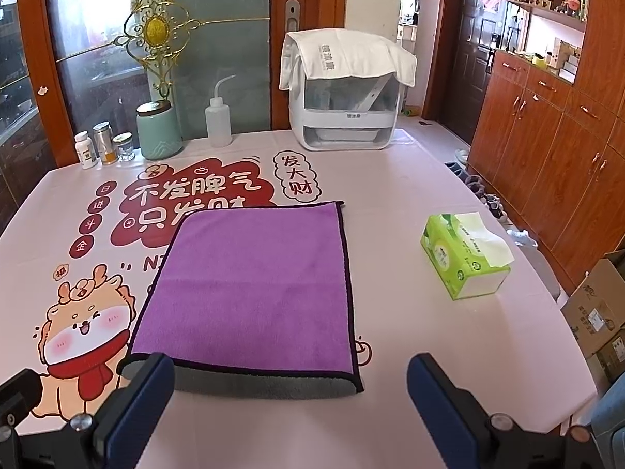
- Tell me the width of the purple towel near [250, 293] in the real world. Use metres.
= 0.299
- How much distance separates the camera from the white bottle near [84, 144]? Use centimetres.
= 68.3
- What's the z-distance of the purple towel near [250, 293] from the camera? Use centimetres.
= 44.5
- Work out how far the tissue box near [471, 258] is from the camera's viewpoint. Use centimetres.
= 41.0
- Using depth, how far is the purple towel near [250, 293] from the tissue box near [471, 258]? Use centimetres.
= 32.7
